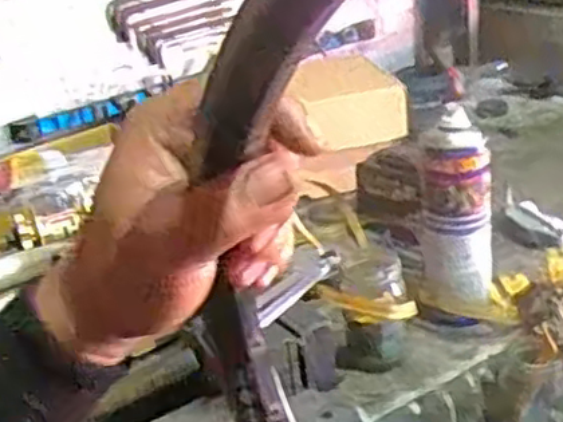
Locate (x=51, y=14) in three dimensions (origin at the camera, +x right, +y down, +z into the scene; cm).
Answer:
(-31.2, -26.7, 117.3)

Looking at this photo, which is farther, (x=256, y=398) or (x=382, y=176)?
(x=382, y=176)

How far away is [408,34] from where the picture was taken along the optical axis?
1.495m

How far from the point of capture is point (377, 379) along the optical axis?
82.6 centimetres

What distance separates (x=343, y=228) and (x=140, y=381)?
1.398ft

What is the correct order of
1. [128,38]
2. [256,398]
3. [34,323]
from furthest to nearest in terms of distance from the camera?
1. [128,38]
2. [256,398]
3. [34,323]

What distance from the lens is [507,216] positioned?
104.2 centimetres

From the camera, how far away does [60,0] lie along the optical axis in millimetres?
1172

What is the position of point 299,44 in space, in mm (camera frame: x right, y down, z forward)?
(6, -53, 274)

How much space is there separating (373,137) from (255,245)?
879mm

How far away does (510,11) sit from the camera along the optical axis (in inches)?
60.34

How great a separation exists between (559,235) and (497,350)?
23.0 centimetres

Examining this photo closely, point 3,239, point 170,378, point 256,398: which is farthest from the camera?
point 3,239

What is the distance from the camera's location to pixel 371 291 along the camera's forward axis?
0.789 meters

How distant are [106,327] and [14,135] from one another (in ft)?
2.849

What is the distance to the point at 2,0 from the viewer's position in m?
1.117

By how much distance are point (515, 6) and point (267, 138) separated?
4.283 ft

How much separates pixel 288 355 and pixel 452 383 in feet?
0.600

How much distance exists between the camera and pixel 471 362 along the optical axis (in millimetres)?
824

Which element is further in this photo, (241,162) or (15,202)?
(15,202)

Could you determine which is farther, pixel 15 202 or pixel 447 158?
pixel 15 202

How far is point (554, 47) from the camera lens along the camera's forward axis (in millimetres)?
1488

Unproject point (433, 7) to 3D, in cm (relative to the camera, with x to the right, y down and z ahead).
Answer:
(28.6, -38.3, 161.5)
